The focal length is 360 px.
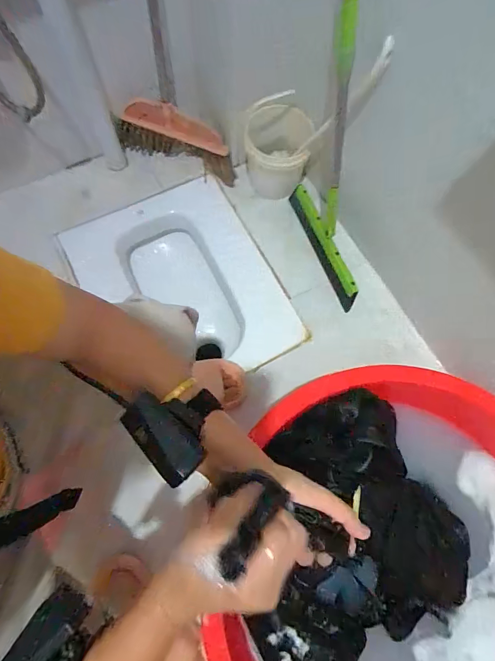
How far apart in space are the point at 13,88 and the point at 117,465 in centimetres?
75.6

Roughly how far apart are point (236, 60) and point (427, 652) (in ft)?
3.63

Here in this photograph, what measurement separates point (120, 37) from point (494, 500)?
113.3 centimetres

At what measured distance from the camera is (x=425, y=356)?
2.624 ft

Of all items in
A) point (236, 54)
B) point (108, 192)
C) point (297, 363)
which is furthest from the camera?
point (108, 192)

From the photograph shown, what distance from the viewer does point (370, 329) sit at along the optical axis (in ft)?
2.82

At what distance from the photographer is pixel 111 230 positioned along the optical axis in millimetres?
928

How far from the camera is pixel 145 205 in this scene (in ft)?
3.07

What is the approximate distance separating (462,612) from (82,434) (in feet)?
2.50

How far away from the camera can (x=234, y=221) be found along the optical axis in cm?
93.2

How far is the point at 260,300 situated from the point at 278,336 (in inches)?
3.98

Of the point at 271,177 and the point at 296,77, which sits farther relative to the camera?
the point at 271,177

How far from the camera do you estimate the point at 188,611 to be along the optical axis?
24.6 centimetres

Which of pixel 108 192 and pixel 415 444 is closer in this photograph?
pixel 415 444

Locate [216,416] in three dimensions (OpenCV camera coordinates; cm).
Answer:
(-2.8, 7.7, 32.5)

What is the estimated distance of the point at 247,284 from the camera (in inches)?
35.57

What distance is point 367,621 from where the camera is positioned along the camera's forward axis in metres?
0.60

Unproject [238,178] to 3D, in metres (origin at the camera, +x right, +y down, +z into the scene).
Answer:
(-0.025, -0.409, 0.972)

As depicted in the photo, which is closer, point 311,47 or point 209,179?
point 311,47

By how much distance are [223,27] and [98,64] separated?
0.31 m

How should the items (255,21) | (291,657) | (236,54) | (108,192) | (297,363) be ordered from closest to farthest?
(291,657), (255,21), (236,54), (297,363), (108,192)

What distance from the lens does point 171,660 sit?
1.911ft

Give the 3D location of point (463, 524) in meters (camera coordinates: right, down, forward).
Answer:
(0.393, 0.352, 0.658)
